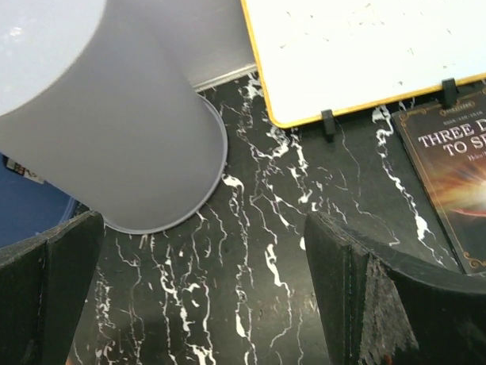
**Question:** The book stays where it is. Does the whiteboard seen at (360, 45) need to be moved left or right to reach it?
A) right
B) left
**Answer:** A)

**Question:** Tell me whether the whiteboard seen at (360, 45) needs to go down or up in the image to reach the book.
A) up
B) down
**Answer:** B)

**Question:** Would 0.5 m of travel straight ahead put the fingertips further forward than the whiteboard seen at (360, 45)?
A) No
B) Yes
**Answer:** B)

